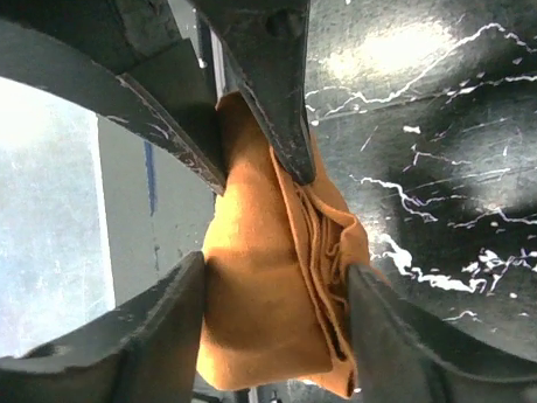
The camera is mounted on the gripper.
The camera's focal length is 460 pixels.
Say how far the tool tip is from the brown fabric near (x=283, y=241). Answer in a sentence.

The gap from the gripper tips to the brown fabric near (x=283, y=241) is around 13 millimeters.

